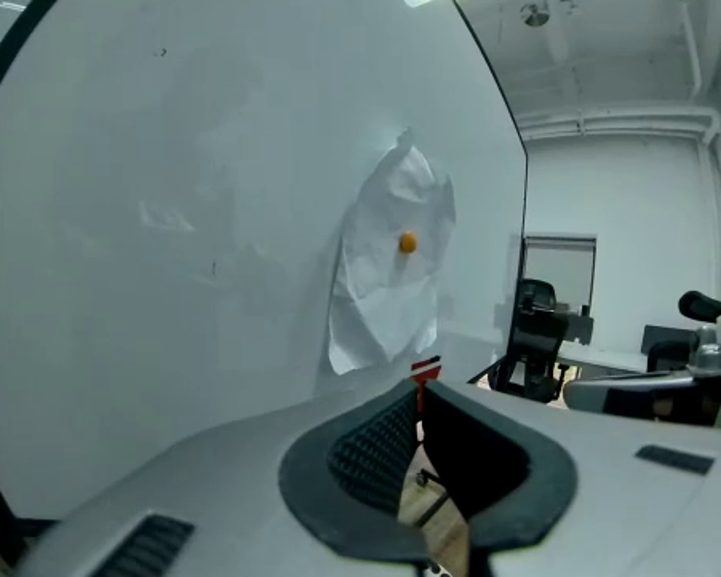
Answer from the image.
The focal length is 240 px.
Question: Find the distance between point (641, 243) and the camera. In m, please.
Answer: The distance from the camera to point (641, 243) is 1.204 m.

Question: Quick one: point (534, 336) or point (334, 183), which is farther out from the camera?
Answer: Of point (334, 183) and point (534, 336), the one farther from the camera is point (534, 336).

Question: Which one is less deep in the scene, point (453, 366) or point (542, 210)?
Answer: Looking at point (453, 366) and point (542, 210), the camera sits closer to point (453, 366).

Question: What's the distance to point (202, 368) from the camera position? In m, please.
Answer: Point (202, 368) has a depth from the camera of 0.177 m.

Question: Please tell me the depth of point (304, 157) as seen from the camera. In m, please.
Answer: The camera sees point (304, 157) at a depth of 0.203 m.

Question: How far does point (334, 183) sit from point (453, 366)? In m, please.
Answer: The actual distance between point (453, 366) and point (334, 183) is close to 0.433 m.

